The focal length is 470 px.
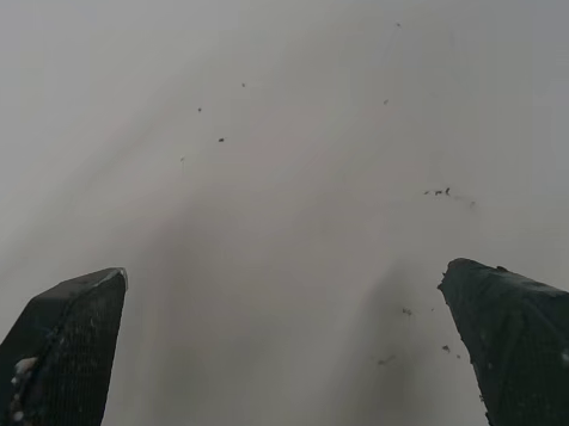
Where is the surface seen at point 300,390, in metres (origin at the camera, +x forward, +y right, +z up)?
(0.119, 0.004, -0.046)

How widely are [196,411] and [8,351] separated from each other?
0.061 meters

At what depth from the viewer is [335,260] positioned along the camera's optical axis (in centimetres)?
13.2

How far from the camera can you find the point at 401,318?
5.01 inches

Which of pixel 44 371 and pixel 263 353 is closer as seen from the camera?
pixel 44 371

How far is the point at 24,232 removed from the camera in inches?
5.05

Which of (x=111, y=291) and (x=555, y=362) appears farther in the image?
(x=111, y=291)

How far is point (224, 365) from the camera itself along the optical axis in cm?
11.9

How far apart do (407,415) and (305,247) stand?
0.051 m

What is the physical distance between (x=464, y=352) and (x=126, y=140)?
11.2cm

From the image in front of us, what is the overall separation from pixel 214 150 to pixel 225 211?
0.020 meters

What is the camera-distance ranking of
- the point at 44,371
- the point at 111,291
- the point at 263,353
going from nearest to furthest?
the point at 44,371 → the point at 111,291 → the point at 263,353

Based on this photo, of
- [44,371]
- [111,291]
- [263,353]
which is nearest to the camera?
[44,371]

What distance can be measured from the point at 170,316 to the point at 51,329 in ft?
0.189

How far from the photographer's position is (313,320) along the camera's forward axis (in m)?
0.126

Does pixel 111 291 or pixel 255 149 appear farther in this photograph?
pixel 255 149

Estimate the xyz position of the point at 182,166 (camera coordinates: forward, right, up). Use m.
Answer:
(0.139, -0.030, 0.014)

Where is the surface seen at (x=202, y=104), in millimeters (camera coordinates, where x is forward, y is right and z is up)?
(146, -25, 33)

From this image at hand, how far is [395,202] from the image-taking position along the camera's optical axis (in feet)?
0.456

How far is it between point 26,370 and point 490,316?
75 mm

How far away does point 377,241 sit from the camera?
13.5 centimetres

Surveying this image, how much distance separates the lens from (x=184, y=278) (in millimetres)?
127

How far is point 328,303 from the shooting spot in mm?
128
